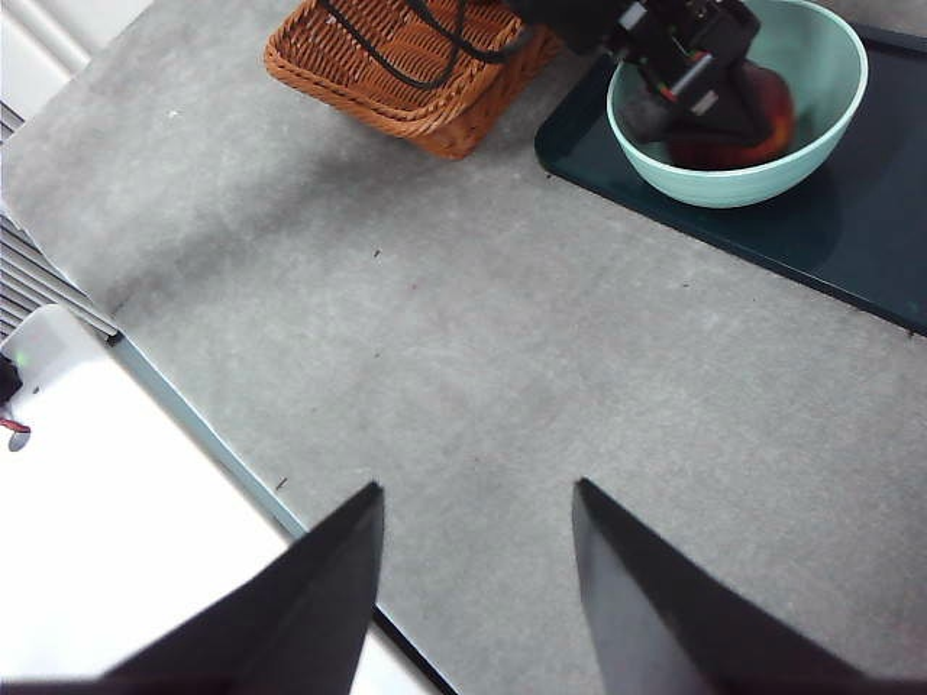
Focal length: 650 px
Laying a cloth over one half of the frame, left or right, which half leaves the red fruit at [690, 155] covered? right
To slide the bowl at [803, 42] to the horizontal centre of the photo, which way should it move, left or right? left
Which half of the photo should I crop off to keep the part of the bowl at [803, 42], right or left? left
